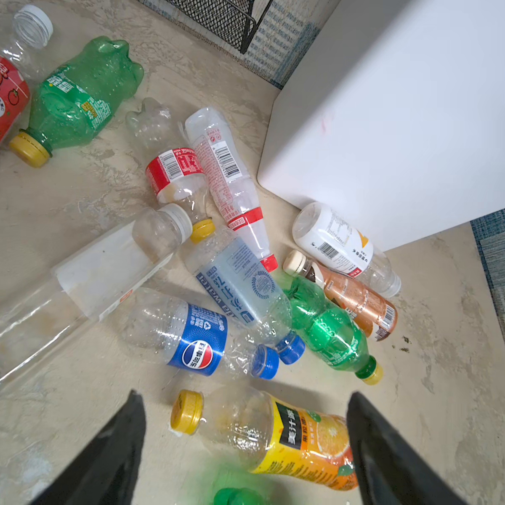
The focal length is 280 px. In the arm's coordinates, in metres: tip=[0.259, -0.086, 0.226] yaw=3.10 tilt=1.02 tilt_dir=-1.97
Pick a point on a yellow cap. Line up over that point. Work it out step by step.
Yellow cap: at (187, 411)
Where the gripper would land: (137, 398)
Error right in the image ≈ 0.033 m
Error up in the image ≈ -0.010 m
Image right, in the arm's axes = (cos(yaw), sin(yaw)) = (cos(3.10), sin(3.10)) = (-0.999, 0.042)
Image up, in the arm's axes = (-sin(yaw), cos(yaw)) = (-0.042, -0.999)
Move = error right · image right + error up · image up = 0.033 · (-0.999, 0.042) + (-0.010) · (-0.042, -0.999) = (-0.033, 0.011) m
Target = tip + move = (0.259, -0.086) + (-0.033, 0.011) = (0.226, -0.075) m
Distance to move = √((-0.033)² + 0.011²) = 0.035 m
Already lined up (within 0.02 m)? 0.035 ≥ 0.02, so no
